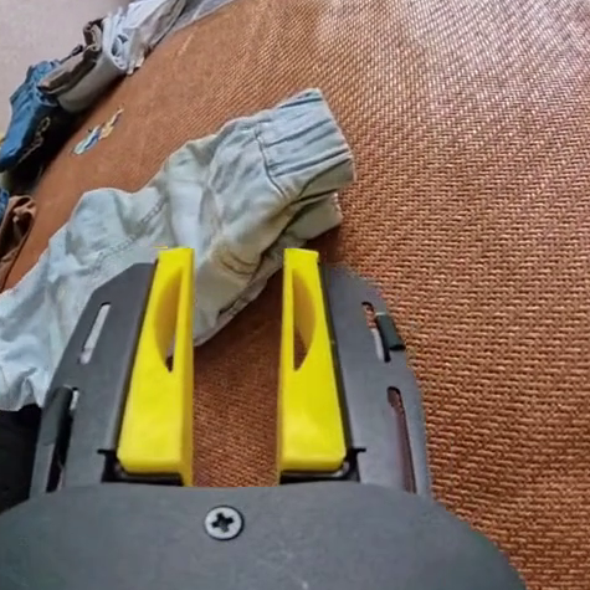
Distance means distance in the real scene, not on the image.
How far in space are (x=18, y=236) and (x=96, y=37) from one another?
589 mm

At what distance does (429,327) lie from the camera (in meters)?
0.21

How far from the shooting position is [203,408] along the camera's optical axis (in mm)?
262

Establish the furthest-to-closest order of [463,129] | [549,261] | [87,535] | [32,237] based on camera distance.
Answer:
[32,237]
[463,129]
[549,261]
[87,535]

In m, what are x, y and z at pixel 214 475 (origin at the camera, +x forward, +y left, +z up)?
(0.243, 0.058, -0.138)

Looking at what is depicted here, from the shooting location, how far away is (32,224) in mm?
654

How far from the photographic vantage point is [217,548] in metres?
0.04

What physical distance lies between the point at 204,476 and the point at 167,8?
3.252ft

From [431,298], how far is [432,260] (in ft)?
0.09

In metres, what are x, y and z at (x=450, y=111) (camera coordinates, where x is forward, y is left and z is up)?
(0.252, -0.133, 0.148)

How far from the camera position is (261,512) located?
0.05 m

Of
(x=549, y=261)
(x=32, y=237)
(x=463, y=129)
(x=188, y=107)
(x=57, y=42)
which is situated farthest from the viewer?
(x=57, y=42)

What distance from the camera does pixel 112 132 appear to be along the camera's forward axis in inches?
23.39

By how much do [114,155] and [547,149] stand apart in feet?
2.04

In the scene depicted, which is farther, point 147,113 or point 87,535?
point 147,113

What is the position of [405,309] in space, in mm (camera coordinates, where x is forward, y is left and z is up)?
(221, -71, -10)

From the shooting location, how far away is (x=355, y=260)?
248 millimetres

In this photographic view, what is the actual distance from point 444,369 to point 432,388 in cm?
1.3

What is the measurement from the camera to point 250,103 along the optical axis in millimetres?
389

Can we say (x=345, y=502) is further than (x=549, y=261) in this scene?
No

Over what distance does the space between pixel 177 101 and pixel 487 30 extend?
0.46 meters

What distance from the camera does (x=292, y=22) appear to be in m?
0.42

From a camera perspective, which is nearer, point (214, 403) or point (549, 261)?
point (549, 261)
